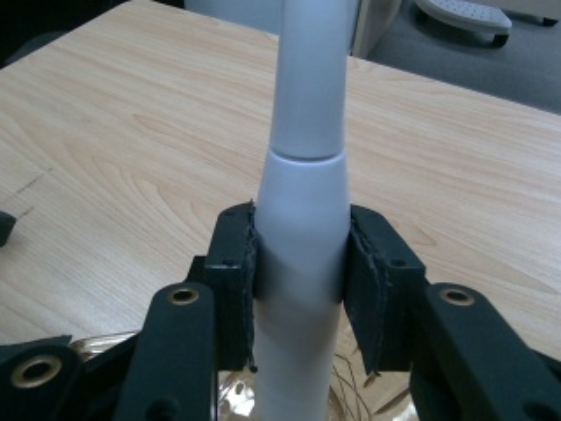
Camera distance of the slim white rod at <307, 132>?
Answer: 81 mm
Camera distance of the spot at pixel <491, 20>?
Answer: 1515 mm
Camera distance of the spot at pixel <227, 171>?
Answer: 281 mm
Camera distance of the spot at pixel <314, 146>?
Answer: 82 mm
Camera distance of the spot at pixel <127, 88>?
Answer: 343 mm
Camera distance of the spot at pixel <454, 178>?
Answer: 285 mm
